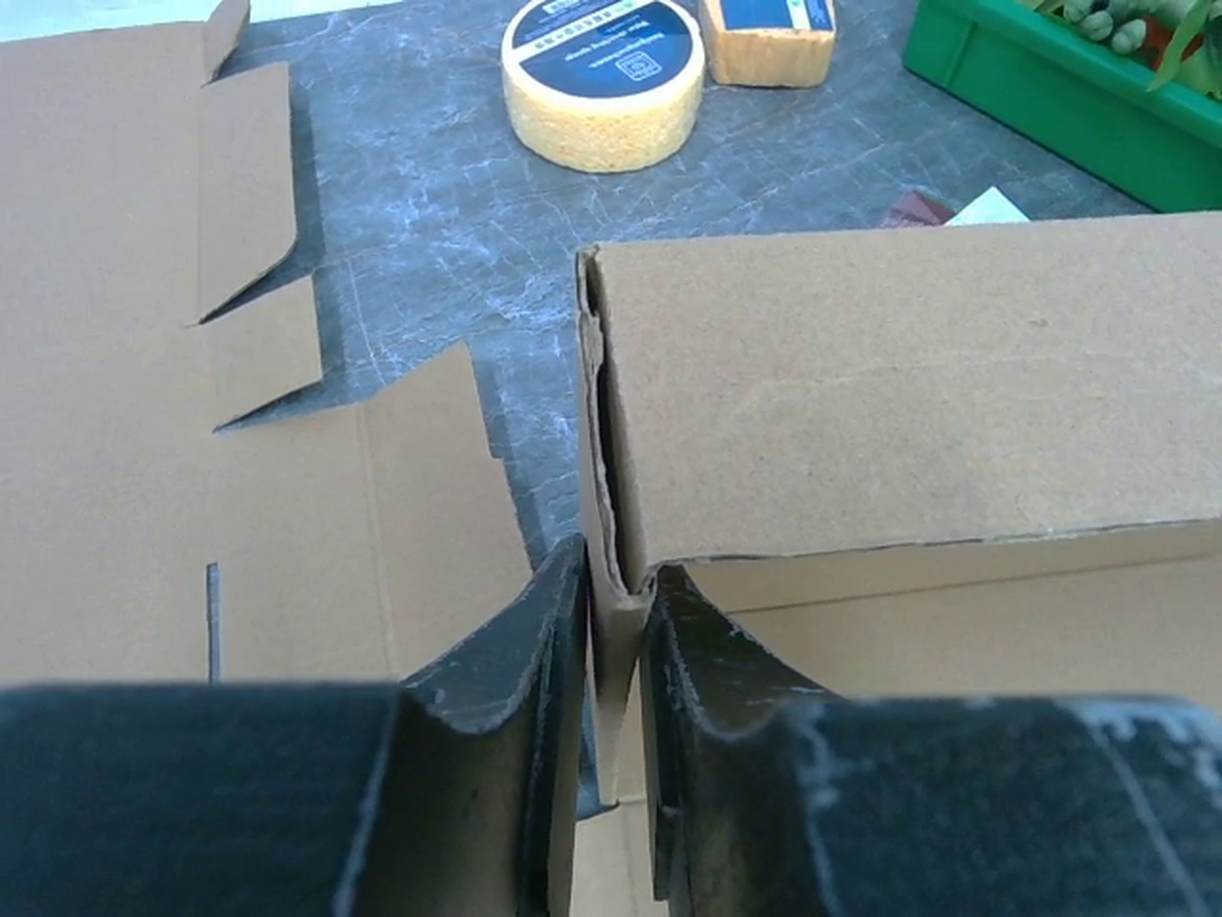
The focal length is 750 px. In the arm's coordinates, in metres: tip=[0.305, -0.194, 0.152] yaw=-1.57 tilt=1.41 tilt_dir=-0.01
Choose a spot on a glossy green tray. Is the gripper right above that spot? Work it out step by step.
Glossy green tray: pixel (1016, 65)
Where the gripper would land: (610, 558)
Gap right in the picture ~ 0.213 m
Gap up in the picture ~ 0.314 m
Picture right, in the arm's axes = (cos(yaw), sin(yaw)) = (cos(-1.57), sin(-1.57)) = (0.001, -1.000)
Picture up, in the arm's axes = (-sin(yaw), cos(yaw)) = (1.000, 0.001)
Move = gap right * picture right + gap up * picture up = 0.213 * (0.001, -1.000) + 0.314 * (1.000, 0.001) = (0.314, -0.213) m
Target = tip + move = (0.305, -0.194) + (0.314, -0.213) = (0.619, -0.407) m
Distance to move = sqrt(0.314**2 + (-0.213)**2) = 0.379 m
Lined up (within 0.02 m)? 0.379 >= 0.02, so no
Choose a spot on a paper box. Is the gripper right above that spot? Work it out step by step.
Paper box: pixel (354, 530)
Where the gripper would land: (610, 558)
Gap right in the picture ~ -0.102 m
Gap up in the picture ~ 0.071 m
Picture right, in the arm's axes = (cos(yaw), sin(yaw)) = (cos(-1.57), sin(-1.57)) = (0.001, -1.000)
Picture up, in the arm's axes = (-sin(yaw), cos(yaw)) = (1.000, 0.001)
Move = gap right * picture right + gap up * picture up = -0.102 * (0.001, -1.000) + 0.071 * (1.000, 0.001) = (0.071, 0.102) m
Target = tip + move = (0.305, -0.194) + (0.071, 0.102) = (0.376, -0.092) m
Distance to move = sqrt(0.071**2 + 0.102**2) = 0.124 m
Lined up (within 0.02 m)? 0.124 >= 0.02, so no
